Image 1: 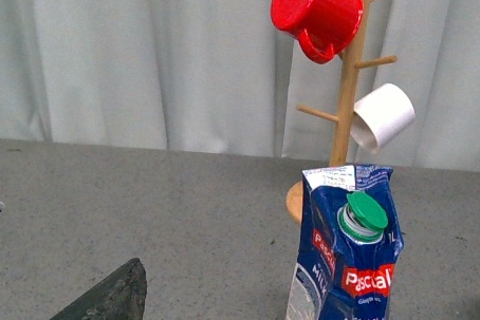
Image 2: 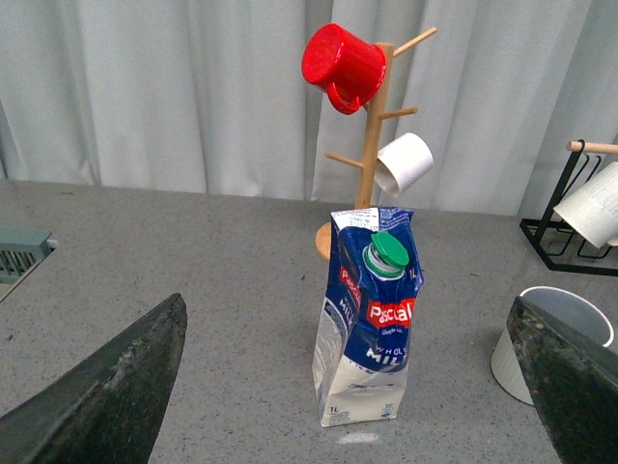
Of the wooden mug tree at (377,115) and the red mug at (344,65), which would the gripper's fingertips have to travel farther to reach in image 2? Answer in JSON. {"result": "wooden mug tree"}
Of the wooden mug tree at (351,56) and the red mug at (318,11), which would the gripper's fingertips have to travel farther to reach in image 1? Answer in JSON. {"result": "wooden mug tree"}
